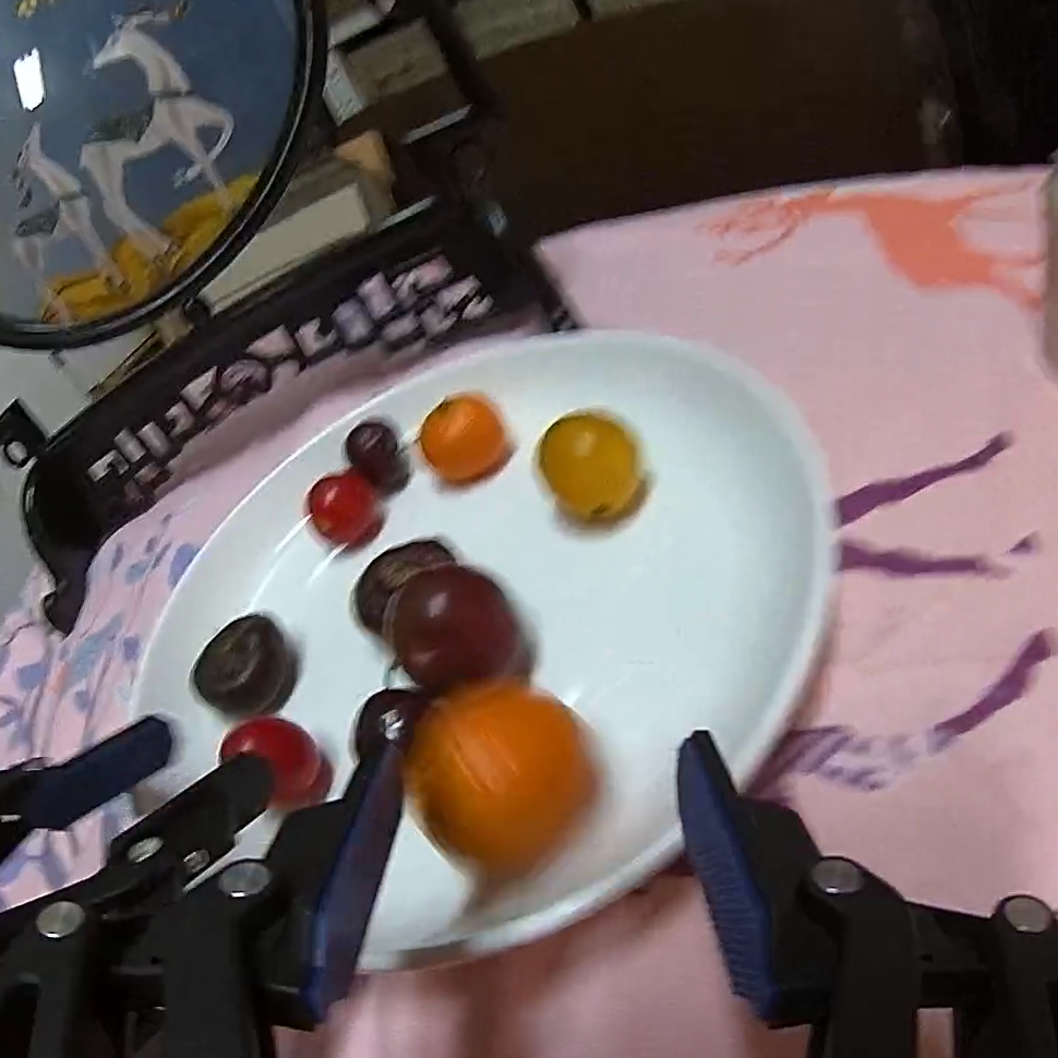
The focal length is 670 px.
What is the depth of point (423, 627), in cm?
18.1
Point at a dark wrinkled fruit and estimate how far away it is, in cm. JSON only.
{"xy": [248, 672], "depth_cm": 21.8}
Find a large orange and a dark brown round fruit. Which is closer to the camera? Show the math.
Large orange: pixel (502, 774), depth ≈ 13.5 cm
Dark brown round fruit: pixel (454, 627), depth ≈ 17.9 cm
Depths: 13.5 < 17.9
Closer to the camera: large orange
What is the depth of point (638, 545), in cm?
22.0
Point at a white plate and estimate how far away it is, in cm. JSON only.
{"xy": [672, 622], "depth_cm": 19.4}
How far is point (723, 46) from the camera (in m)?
0.679
